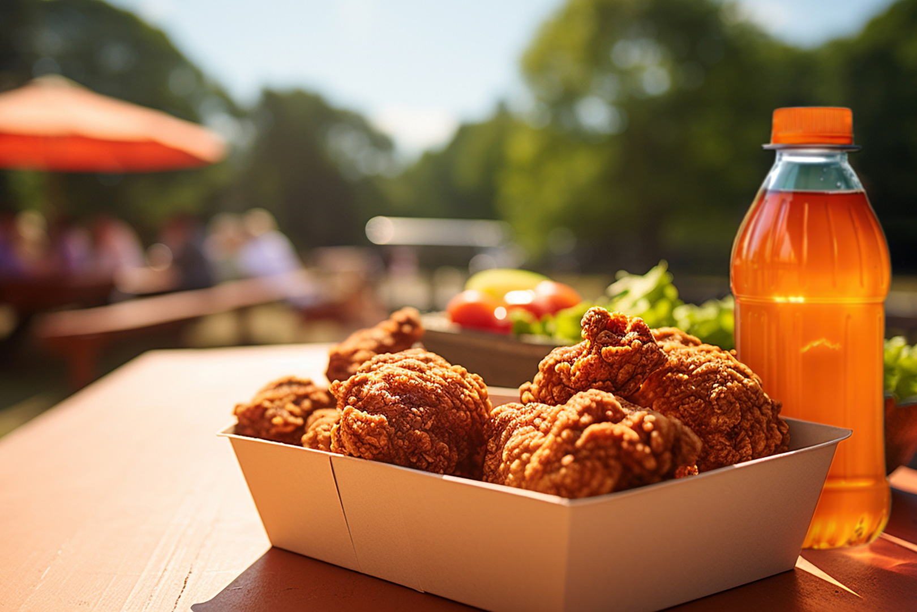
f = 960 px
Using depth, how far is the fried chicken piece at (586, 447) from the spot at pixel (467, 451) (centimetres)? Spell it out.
Seven centimetres.

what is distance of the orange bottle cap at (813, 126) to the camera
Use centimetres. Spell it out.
Forty-three centimetres.

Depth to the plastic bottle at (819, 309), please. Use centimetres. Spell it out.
Forty-three centimetres.

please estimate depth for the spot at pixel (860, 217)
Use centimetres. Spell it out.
Forty-three centimetres.

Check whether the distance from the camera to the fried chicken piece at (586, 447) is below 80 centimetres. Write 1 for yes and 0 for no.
1

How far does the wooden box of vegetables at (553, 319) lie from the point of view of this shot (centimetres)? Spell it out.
Sixty-seven centimetres.

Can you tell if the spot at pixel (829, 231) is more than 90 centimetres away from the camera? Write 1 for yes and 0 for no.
0

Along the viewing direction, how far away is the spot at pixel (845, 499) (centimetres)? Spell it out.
Forty-two centimetres.

